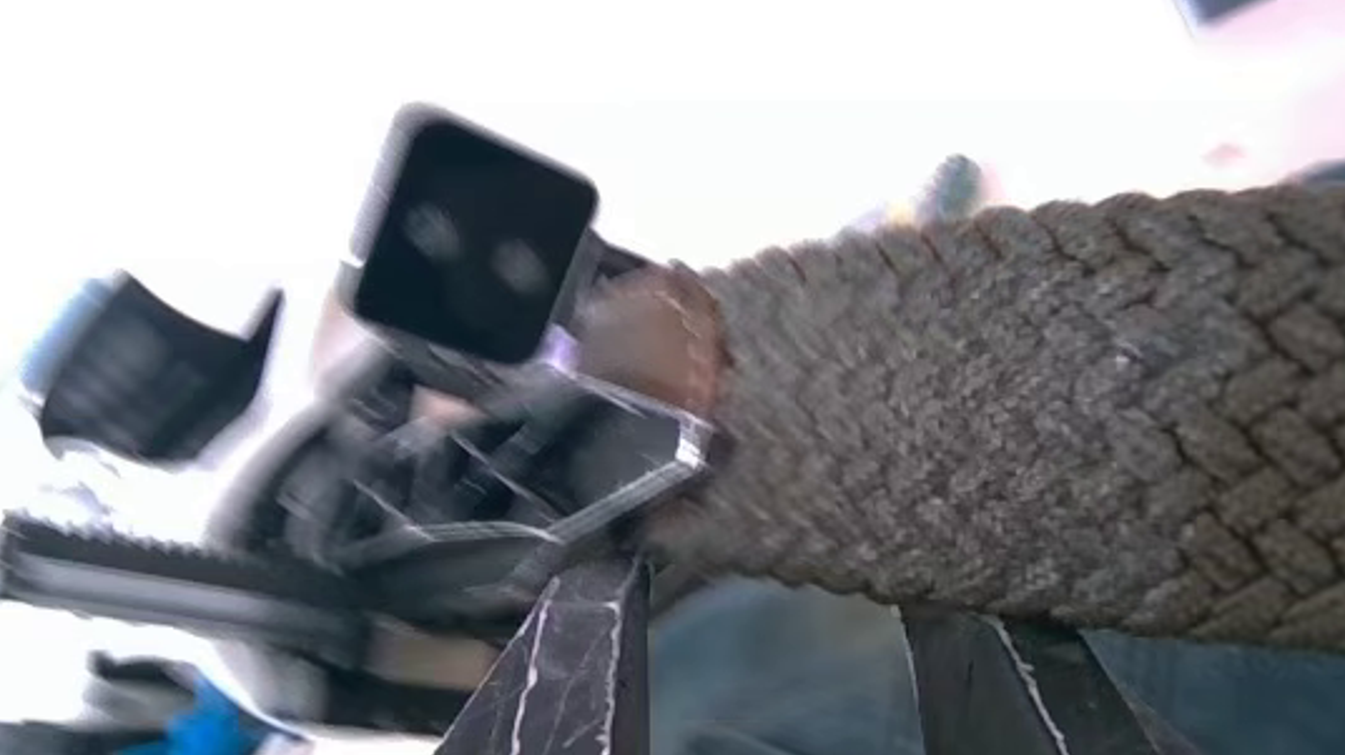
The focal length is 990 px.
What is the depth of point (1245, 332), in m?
0.07
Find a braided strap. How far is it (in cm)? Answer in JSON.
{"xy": [1220, 417], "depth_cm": 6.9}
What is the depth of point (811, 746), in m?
0.32
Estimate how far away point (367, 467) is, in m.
0.15
